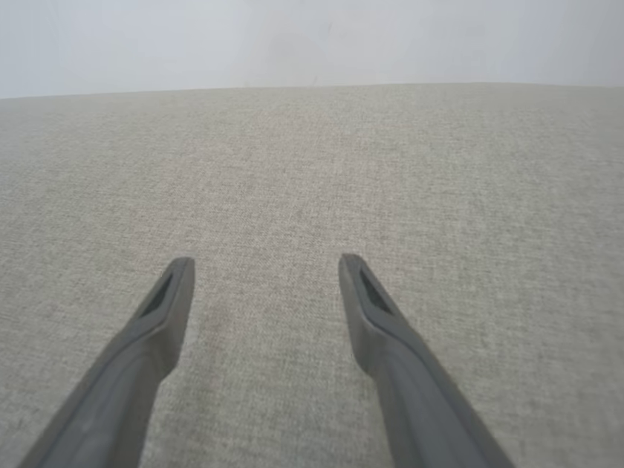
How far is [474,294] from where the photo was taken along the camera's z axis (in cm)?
11.7

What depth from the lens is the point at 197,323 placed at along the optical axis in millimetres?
114

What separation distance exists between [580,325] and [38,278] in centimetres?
18.9

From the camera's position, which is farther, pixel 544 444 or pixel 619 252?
pixel 619 252

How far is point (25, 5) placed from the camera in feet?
1.768

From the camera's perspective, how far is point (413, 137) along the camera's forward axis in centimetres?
19.9

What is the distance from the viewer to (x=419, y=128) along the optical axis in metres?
0.207

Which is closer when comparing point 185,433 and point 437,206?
point 185,433

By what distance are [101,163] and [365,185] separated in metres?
0.151

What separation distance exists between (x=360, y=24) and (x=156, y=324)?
490mm

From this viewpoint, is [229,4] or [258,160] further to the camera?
[229,4]

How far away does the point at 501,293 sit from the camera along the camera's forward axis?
0.117 m

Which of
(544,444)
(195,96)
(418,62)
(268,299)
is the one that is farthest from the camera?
(418,62)

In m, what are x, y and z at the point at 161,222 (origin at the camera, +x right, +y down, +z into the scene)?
(-0.066, -0.005, 0.154)

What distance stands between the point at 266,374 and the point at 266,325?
1.6cm

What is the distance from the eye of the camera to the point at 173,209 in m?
0.160

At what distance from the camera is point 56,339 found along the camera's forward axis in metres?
0.112

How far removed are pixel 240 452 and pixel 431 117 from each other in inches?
7.92

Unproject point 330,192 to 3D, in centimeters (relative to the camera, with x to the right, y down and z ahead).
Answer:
(0.8, -1.8, 16.2)

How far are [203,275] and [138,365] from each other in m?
0.063

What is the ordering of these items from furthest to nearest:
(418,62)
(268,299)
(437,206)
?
(418,62)
(437,206)
(268,299)

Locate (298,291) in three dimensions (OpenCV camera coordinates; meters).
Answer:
(-0.005, 0.019, 0.121)

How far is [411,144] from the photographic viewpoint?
0.192m
